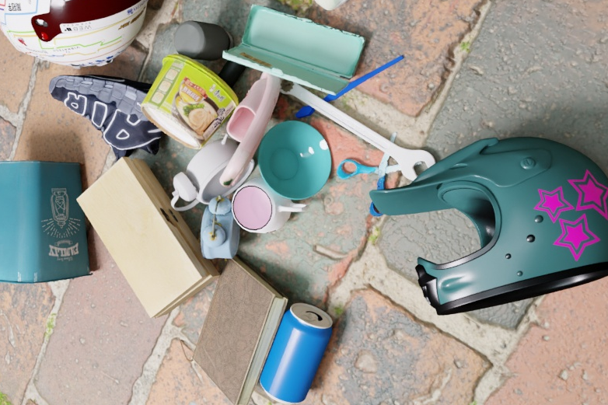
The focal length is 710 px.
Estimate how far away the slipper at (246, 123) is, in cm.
107.1
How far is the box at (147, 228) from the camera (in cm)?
120.9
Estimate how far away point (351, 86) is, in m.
1.071
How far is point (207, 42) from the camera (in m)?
1.113
